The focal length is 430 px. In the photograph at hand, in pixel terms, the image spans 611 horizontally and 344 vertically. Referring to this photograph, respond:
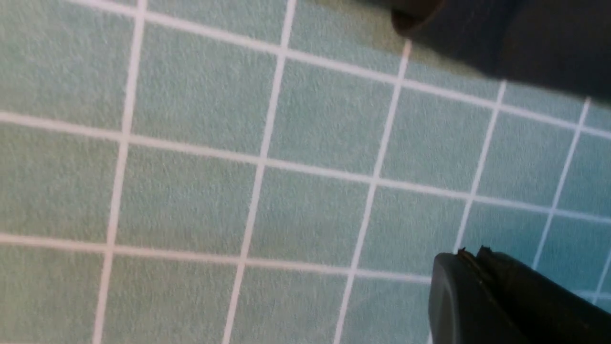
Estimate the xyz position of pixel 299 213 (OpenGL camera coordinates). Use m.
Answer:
(-0.004, -0.015, -0.174)

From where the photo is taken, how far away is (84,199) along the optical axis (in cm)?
14.9

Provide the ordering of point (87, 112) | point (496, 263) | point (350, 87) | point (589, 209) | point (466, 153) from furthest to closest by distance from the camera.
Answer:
point (589, 209) → point (466, 153) → point (350, 87) → point (87, 112) → point (496, 263)

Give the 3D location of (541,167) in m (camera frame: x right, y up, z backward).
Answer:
(0.110, 0.005, -0.204)

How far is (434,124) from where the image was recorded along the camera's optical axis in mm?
182

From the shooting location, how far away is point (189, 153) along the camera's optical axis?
155 mm

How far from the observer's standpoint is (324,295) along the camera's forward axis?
0.611ft

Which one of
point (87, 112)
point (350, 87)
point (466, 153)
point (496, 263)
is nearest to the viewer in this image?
point (496, 263)

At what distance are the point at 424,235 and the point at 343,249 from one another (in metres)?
0.039

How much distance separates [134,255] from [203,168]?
0.040 meters

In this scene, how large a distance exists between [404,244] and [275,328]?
2.63 inches

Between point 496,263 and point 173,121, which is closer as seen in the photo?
point 496,263

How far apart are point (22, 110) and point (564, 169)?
0.742ft

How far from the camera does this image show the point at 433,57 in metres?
0.174

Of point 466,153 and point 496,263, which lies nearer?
point 496,263

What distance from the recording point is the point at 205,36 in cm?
14.7

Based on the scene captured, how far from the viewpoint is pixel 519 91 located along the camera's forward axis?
0.190 metres

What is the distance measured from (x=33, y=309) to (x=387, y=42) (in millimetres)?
162

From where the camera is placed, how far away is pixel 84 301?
0.157m

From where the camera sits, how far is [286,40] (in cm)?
15.6

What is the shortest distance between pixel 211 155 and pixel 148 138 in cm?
2.2

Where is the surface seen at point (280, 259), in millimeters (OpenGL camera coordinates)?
(-11, -34, -176)

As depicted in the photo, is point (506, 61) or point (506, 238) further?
point (506, 238)
